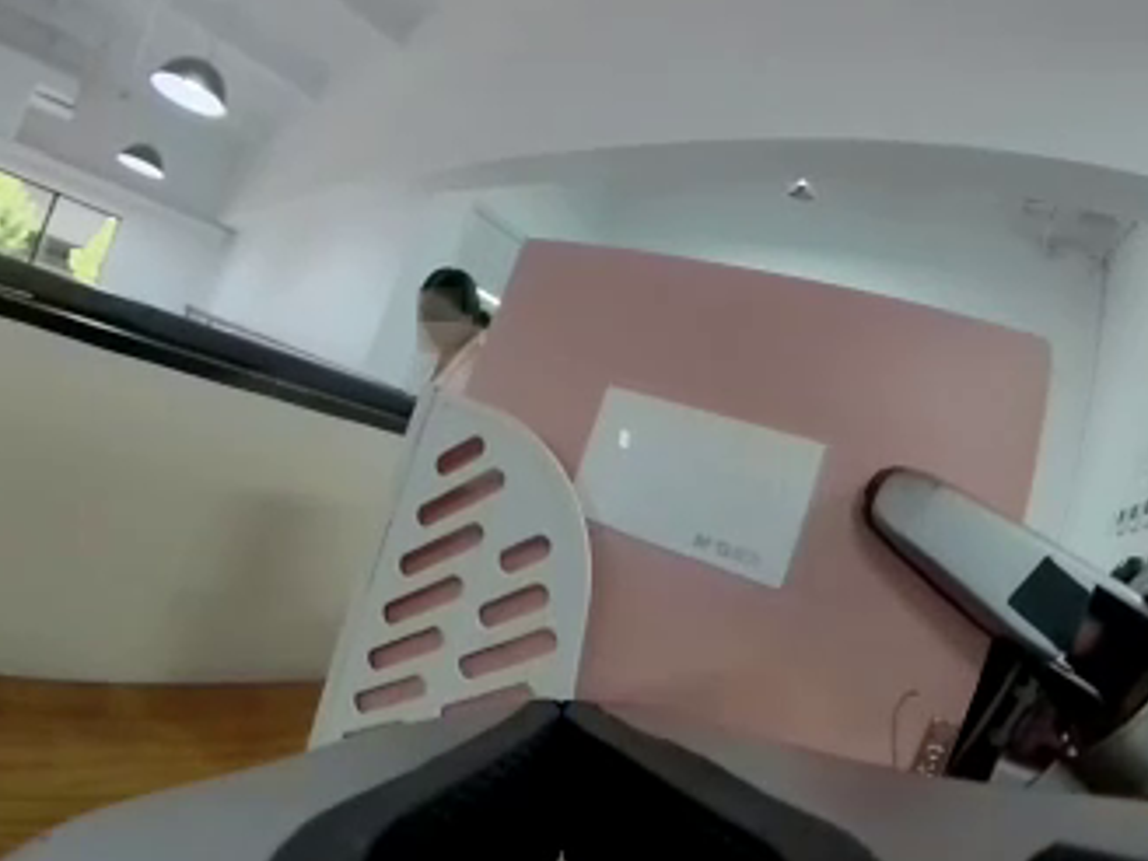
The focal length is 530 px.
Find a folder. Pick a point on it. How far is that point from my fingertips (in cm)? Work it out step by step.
Where the fingertips would meet: at (595, 683), depth ≈ 11.0 cm
Folder: at (785, 565), depth ≈ 16.4 cm
Ahead = object depth − fingertip depth = 16.4 − 11.0 = 5.4 cm
Right of the fingertips ≈ 6.7 cm
Down from the fingertips ≈ -1.2 cm
Distance = √(ahead² + right² + down²) = √(5.4² + 6.7² + (-1.2)²) = 8.7 cm
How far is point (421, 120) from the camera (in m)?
2.815
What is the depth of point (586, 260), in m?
0.218
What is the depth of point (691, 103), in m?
1.704
